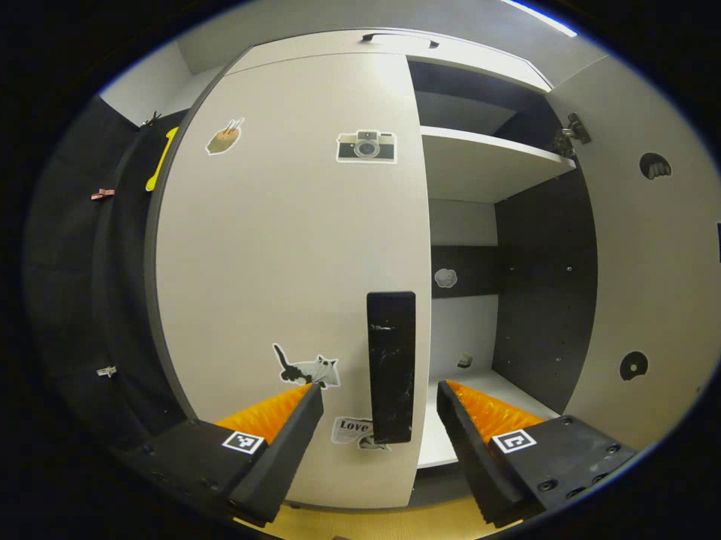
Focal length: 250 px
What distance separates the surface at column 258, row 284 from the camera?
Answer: roughly 17.5cm
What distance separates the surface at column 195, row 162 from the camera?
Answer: roughly 17.4cm
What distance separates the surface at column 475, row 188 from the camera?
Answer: roughly 37.5cm
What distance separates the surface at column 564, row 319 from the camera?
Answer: roughly 26.0cm
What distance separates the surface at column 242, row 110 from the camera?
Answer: roughly 17.5cm
